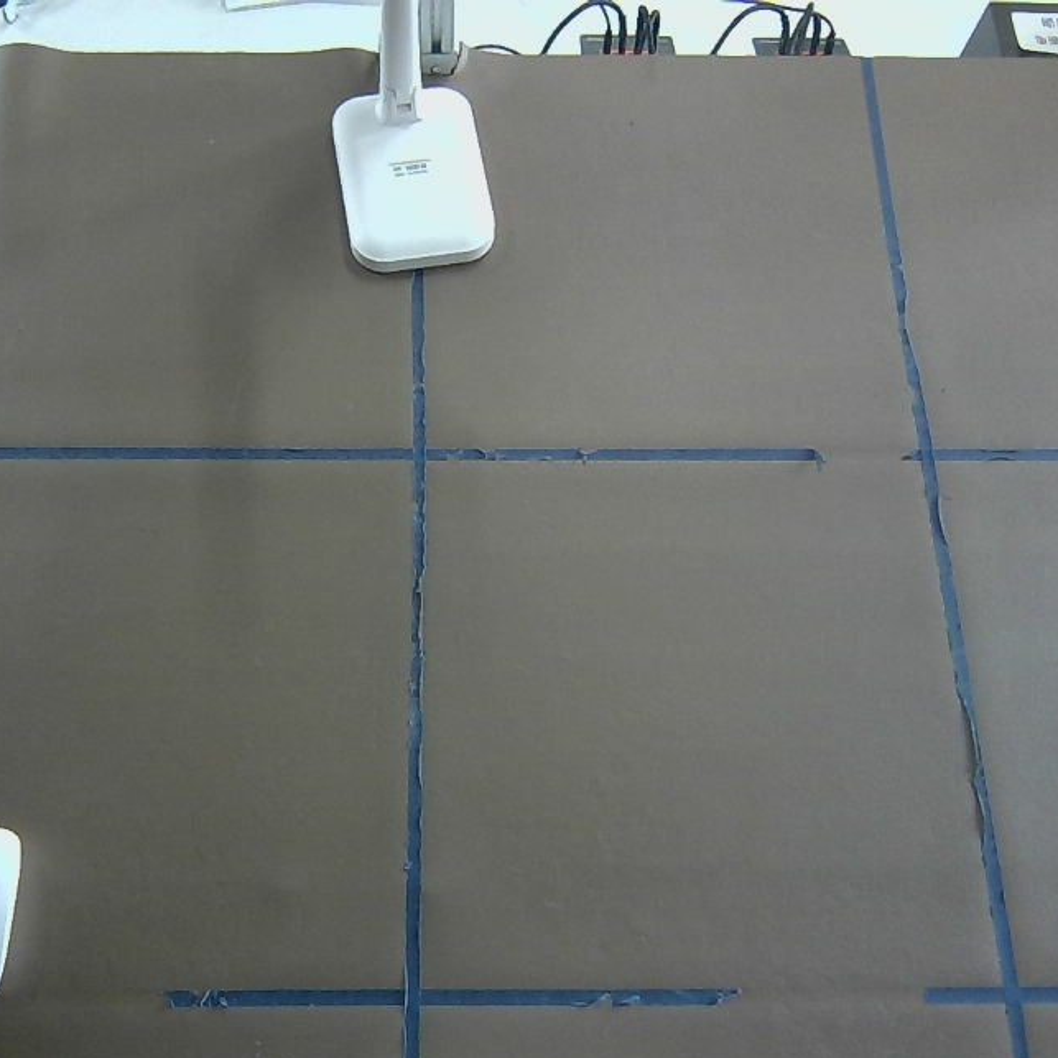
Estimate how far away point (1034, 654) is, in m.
0.850
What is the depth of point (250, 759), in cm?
81.4
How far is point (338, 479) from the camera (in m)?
0.892
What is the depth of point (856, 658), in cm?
84.7
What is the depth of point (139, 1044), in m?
0.746
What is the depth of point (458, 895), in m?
0.783
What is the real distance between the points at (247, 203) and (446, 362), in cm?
23.2
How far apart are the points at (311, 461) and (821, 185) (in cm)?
51.1
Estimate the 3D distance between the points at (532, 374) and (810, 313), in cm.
23.9
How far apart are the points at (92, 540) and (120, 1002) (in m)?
0.336
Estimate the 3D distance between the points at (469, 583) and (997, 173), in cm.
60.2
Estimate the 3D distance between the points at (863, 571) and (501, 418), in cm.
30.2
